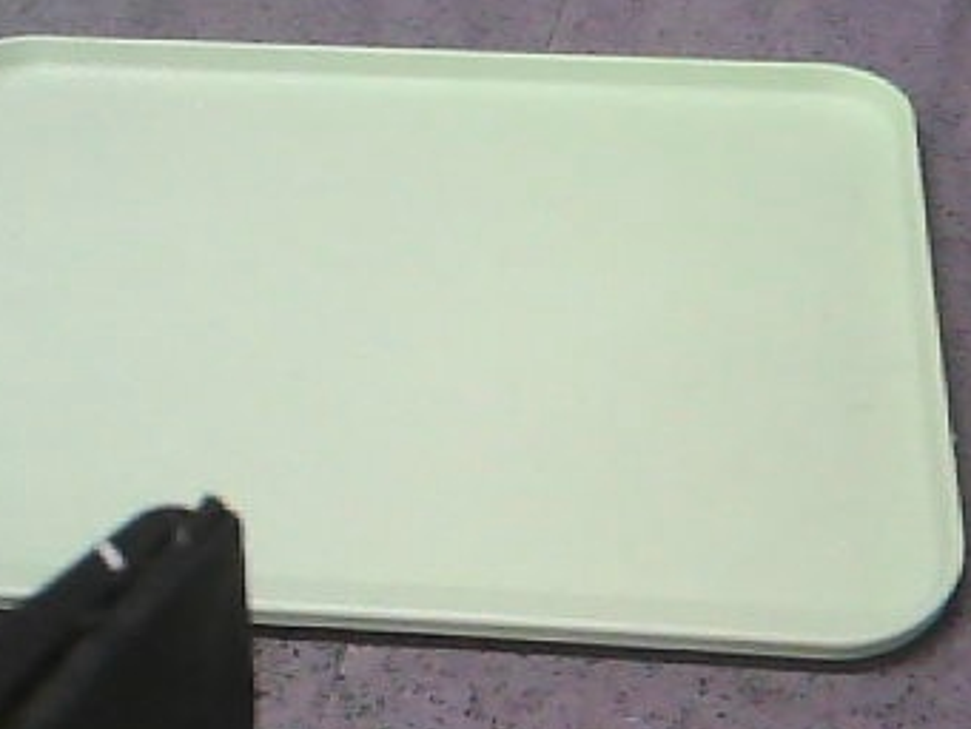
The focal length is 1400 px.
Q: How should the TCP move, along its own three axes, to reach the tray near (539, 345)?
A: left 0.040 meters, then down 0.116 meters, then forward 0.286 meters
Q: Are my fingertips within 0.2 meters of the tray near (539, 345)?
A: no
